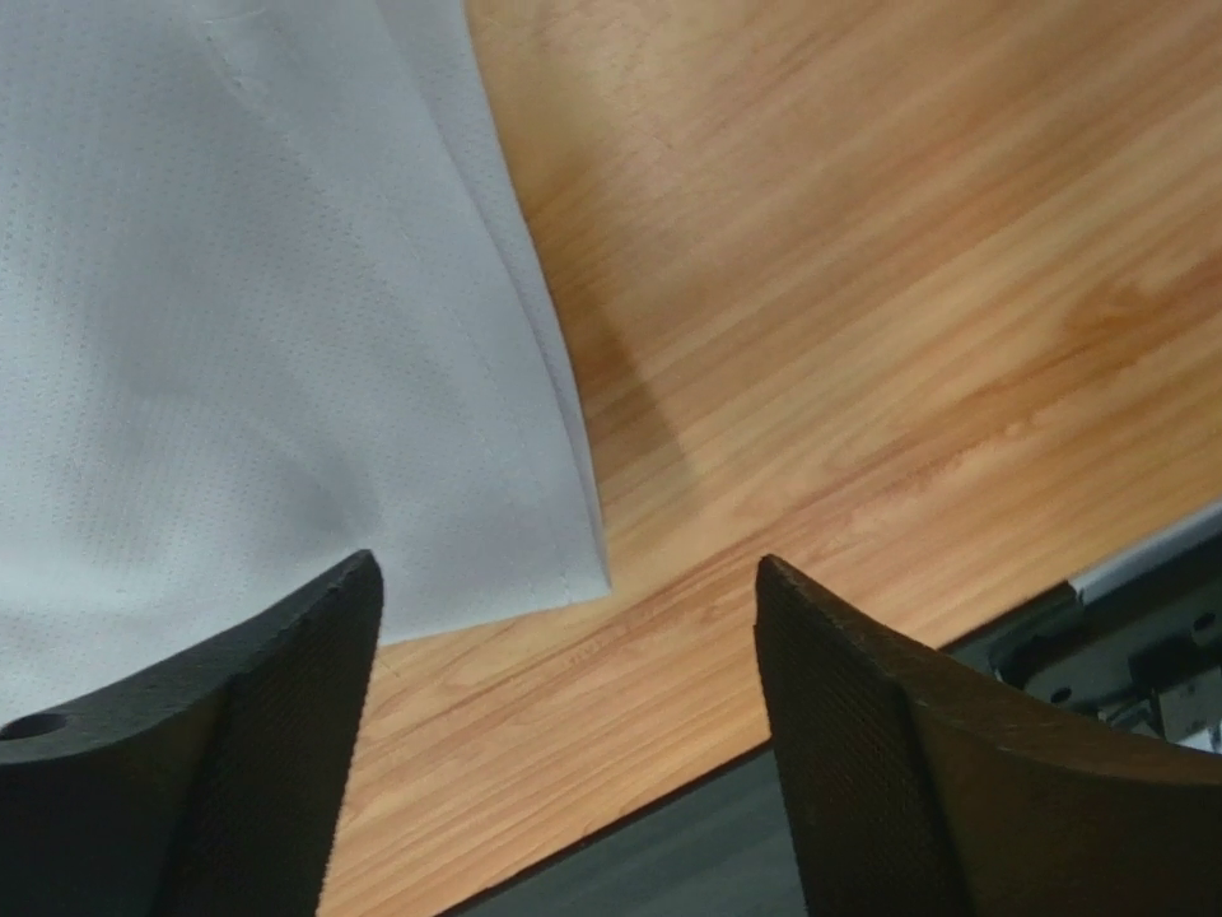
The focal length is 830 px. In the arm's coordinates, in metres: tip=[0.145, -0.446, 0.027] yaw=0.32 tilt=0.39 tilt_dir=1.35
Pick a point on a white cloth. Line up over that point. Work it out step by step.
White cloth: at (127, 325)
Spot straight below the gripper: (548, 516)
Offset right in the image ≈ -0.066 m
Offset up in the image ≈ 0.045 m
Image right, in the arm's axes = (cos(yaw), sin(yaw)) = (cos(0.32), sin(0.32)) = (0.949, 0.315)
Image up, in the arm's axes = (-sin(yaw), cos(yaw)) = (-0.315, 0.949)
Move = offset right × image right + offset up × image up = -0.066 × (0.949, 0.315) + 0.045 × (-0.315, 0.949) = (-0.077, 0.022) m
Target = tip + move = (0.145, -0.446) + (-0.077, 0.022) = (0.068, -0.424) m
Distance to move = √((-0.077)² + 0.022²) = 0.080 m
Lined up already (within 0.02 m)? 0.080 ≥ 0.02, so no
